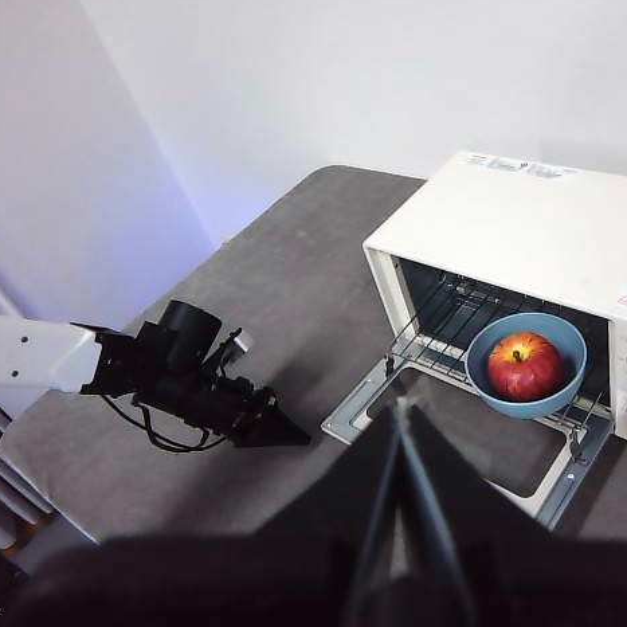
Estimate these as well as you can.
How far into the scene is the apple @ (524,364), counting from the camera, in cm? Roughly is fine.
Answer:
It's about 58 cm away.
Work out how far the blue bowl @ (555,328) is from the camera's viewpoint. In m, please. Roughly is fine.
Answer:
The depth is 0.62 m.
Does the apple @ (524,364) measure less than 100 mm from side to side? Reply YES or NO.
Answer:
YES
